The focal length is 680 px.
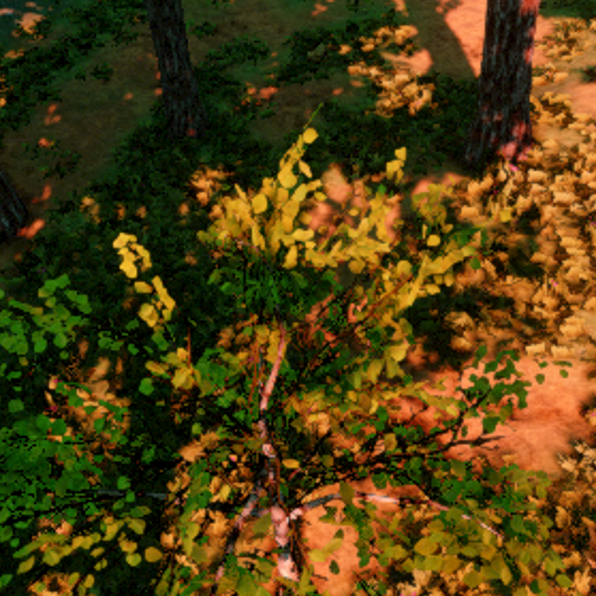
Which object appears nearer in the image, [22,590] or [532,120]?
[22,590]

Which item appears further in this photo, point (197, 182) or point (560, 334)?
point (197, 182)

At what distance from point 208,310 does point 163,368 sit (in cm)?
548

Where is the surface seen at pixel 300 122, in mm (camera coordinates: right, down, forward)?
(47, -3484, 13241)

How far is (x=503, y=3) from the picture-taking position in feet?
31.3

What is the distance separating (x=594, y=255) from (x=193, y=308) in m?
5.83

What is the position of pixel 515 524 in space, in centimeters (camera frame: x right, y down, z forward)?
(133, 136, 425)

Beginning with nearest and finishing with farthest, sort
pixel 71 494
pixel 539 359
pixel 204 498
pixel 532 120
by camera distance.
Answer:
pixel 204 498 → pixel 71 494 → pixel 539 359 → pixel 532 120

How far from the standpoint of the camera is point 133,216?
11.7 metres

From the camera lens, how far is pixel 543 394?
872 centimetres

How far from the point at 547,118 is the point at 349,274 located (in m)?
4.62

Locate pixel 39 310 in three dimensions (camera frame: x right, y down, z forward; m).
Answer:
(-1.81, 0.07, 4.83)

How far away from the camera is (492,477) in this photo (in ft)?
15.5

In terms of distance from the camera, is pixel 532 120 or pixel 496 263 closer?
pixel 496 263

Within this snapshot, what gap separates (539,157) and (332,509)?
826 centimetres

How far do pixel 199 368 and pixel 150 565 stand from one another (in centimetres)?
337

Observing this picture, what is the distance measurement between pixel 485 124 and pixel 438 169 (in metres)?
1.21

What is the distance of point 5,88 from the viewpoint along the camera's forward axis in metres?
14.5

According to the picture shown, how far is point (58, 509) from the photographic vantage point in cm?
438

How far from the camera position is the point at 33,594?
25.5ft

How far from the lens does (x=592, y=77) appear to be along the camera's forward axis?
40.1 feet

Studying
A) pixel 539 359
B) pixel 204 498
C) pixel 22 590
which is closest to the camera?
pixel 204 498

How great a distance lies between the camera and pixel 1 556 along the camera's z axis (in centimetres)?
806
